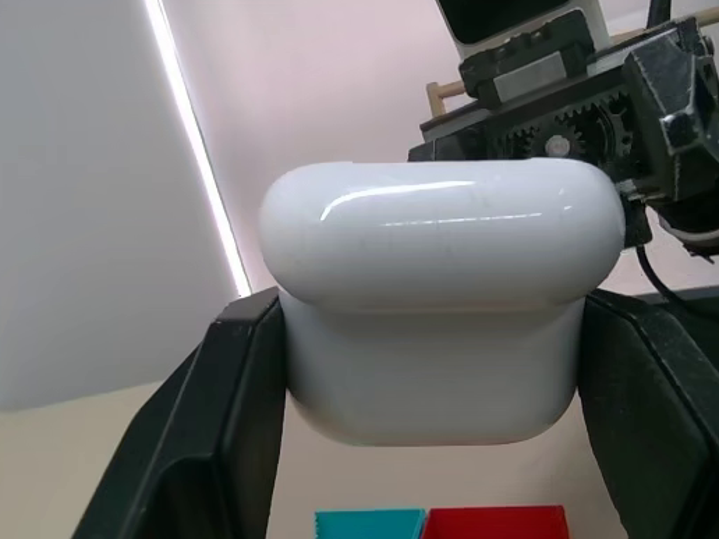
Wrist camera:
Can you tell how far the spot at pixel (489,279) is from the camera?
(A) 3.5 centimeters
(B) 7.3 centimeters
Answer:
B
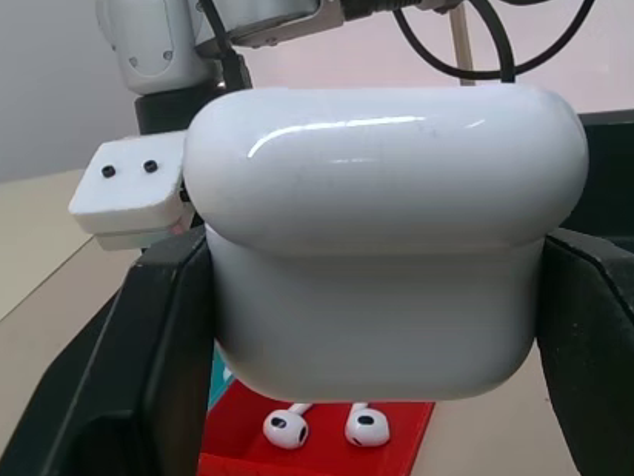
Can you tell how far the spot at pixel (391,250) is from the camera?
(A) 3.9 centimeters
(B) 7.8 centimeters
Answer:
B
